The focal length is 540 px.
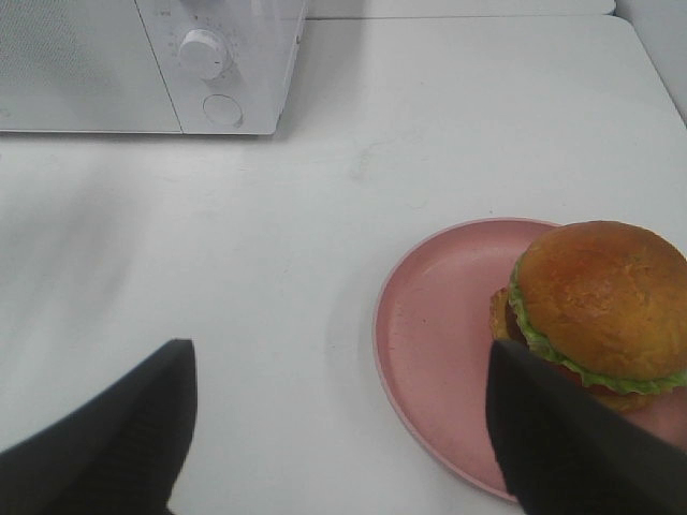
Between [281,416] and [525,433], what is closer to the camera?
[525,433]

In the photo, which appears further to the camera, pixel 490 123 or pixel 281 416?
pixel 490 123

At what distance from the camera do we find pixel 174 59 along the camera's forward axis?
466mm

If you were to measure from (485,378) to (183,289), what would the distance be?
240 millimetres

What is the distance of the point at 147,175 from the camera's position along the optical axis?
1.702ft

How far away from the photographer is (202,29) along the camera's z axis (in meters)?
0.44

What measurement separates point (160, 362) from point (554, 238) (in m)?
0.27

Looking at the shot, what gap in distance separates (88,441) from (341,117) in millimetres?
512

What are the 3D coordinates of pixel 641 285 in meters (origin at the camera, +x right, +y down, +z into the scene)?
(0.150, 0.024, 0.274)

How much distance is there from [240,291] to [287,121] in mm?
216

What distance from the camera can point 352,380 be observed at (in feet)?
1.22

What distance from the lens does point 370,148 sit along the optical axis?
529 millimetres

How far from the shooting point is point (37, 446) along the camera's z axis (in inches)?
2.98

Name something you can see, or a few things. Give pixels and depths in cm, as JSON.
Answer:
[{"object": "burger", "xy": [596, 307], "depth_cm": 28.1}, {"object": "plate", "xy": [430, 355], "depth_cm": 37.6}]

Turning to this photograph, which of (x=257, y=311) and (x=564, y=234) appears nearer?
(x=564, y=234)

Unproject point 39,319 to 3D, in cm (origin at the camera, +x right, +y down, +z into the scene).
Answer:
(-23.5, 6.2, 41.7)

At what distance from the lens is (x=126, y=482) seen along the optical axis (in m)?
0.08

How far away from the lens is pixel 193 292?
427mm
